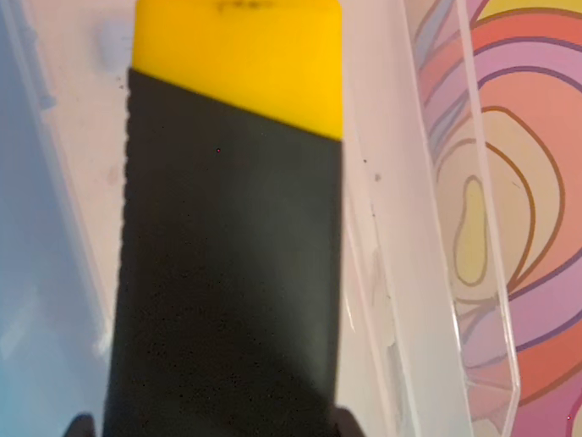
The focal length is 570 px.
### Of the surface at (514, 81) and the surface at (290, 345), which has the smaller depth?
The surface at (290, 345) is closer to the camera.

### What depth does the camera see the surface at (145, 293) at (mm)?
That's 77 mm.

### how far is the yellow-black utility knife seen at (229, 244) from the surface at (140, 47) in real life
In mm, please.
They're about 27 mm apart.

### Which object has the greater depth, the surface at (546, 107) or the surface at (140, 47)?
Probably the surface at (546, 107).

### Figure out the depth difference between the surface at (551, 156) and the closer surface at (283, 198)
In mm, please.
by 432 mm

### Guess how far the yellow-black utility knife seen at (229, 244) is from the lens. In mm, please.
It's roughly 77 mm from the lens.

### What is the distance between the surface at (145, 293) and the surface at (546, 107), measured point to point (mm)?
Looks like 490 mm.

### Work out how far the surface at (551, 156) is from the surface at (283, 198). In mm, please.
~484 mm

